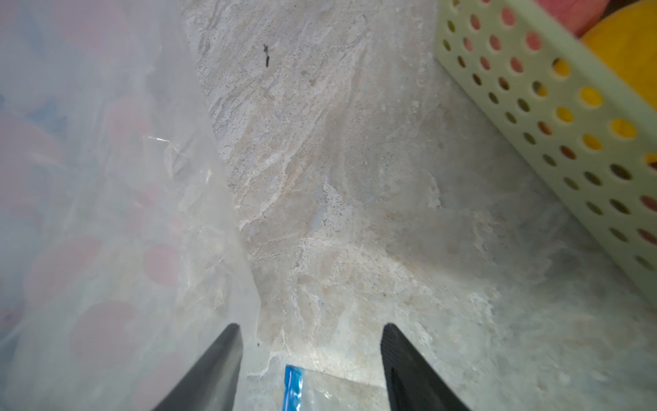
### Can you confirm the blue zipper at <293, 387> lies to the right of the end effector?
No

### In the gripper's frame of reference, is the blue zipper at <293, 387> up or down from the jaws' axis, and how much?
Down: 122 millimeters

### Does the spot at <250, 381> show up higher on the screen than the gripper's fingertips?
No

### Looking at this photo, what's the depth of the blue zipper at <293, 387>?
About 190 millimeters

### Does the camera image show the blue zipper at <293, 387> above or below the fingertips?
Below

